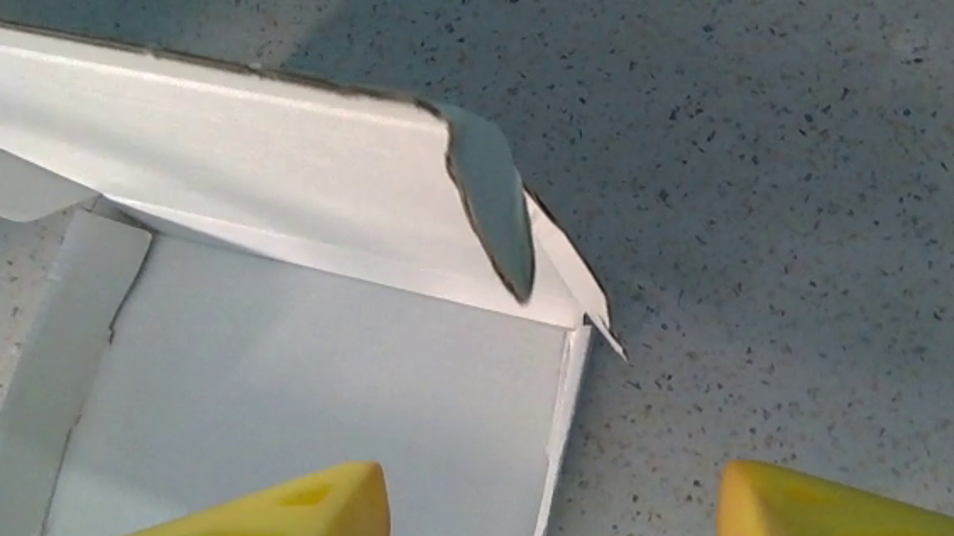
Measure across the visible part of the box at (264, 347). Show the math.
True size ≈ 19.9 cm
Opposite edges: (39, 312), (573, 397)
Size in pixels = √((573 - 39)² + (397 - 312)²) = 541 px
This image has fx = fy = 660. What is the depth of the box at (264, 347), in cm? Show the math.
Depth = focal length · true size / size in pixels = 660 · 19.9 / 541 = 24.3 cm
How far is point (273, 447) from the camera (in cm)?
24.8
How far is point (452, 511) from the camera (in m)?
0.232
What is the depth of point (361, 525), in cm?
8.2
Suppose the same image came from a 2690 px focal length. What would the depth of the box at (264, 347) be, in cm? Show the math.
Depth = focal length · true size / size in pixels = 2690 · 19.9 / 541 = 98.9 cm
